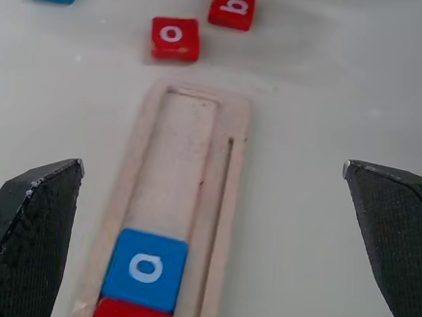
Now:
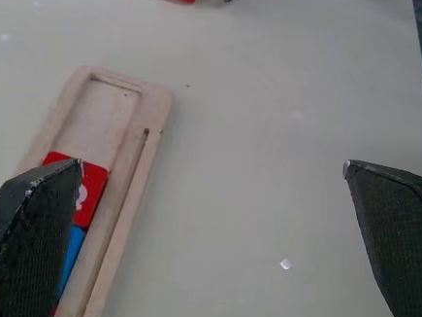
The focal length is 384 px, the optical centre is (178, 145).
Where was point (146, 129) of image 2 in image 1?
[231, 138]
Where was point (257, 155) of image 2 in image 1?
[343, 155]
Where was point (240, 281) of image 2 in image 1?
[345, 285]
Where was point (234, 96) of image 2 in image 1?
[310, 98]
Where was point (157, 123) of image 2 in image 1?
[240, 131]
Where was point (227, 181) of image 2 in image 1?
[317, 184]
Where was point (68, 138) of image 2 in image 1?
[155, 151]
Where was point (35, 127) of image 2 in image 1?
[122, 144]
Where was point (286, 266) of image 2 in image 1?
hidden
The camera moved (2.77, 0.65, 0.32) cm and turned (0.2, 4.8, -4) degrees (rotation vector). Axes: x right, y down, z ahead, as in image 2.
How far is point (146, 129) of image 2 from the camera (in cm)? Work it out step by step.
In image 1: (231, 138)
Lens distortion: small
Without the rotation = (231, 138) rotated by (-0.2, -4.8, 4) degrees = (199, 142)
Parallax in x = 199 - 146 = 53 px
Pixels from centre = 199 - 178 = 21 px
Depth = (focal length · move right - pixels from centre · move ahead) / parallax = (384 · 2.77 - 21 · 0.32) / 53 = (1063.68 - 6.72) / 53 = 1056.96 / 53 = 19.9 cm
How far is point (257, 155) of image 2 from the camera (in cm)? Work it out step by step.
In image 1: (343, 155)
Lens distortion: small
Without the rotation = (343, 155) rotated by (-0.2, -4.8, 4) degrees = (305, 166)
Parallax in x = 305 - 257 = 48 px
Pixels from centre = 305 - 178 = 127 px
Depth = (focal length · move right - pixels from centre · move ahead) / parallax = (384 · 2.77 - 127 · 0.32) / 48 = (1063.68 - 40.64) / 48 = 1023.04 / 48 = 21.3 cm
